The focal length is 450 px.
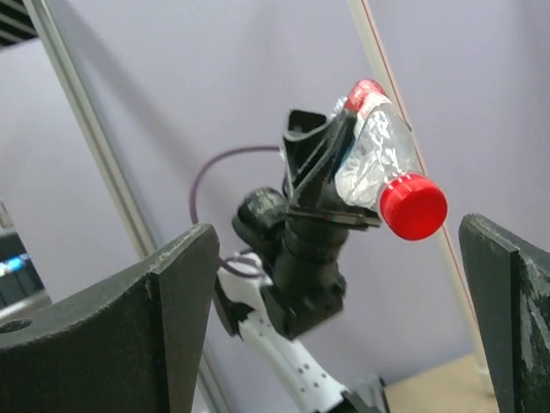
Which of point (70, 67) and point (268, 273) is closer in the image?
point (268, 273)

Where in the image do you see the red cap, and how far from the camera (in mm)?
(412,207), 208 mm

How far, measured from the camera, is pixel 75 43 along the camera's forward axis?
75.9 cm

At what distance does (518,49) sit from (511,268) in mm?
763

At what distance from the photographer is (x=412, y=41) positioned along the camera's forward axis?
723mm

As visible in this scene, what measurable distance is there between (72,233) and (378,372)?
593mm

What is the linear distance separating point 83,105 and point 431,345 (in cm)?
72.1

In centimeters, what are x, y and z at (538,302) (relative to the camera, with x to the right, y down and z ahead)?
(5.0, 1.8, 7.9)

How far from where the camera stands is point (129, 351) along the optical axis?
0.276 feet

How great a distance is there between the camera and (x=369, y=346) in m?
0.795

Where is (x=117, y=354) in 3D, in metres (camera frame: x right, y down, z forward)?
(-0.027, 0.025, 0.080)

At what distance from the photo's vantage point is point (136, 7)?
0.742 m

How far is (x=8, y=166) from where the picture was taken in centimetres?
82.2

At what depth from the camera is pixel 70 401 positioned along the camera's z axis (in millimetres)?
69

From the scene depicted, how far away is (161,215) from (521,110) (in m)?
0.637

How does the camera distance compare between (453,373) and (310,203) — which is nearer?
(310,203)

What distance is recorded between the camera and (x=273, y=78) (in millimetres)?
736
